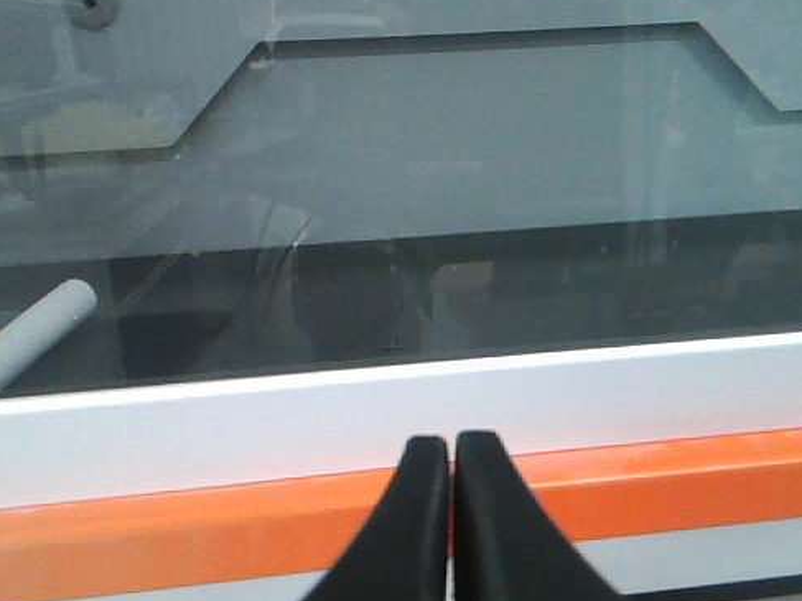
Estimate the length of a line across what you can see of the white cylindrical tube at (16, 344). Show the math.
Physical size: about 3.3 cm
Opposite edges: (4, 328), (31, 363)
Apparent size = sqrt((31 - 4)^2 + (363 - 328)^2) = 44 px
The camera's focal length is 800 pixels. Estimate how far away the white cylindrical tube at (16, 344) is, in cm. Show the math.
Depth = focal length * physical size / apparent size = 800 * 3.3 / 44 = 60.0 cm
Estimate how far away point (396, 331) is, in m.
0.687
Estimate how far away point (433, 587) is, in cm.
8.1
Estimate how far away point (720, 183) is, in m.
1.033
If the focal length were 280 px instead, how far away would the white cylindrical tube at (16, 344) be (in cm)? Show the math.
Depth = focal length * physical size / apparent size = 280 * 3.3 / 44 = 21.0 cm
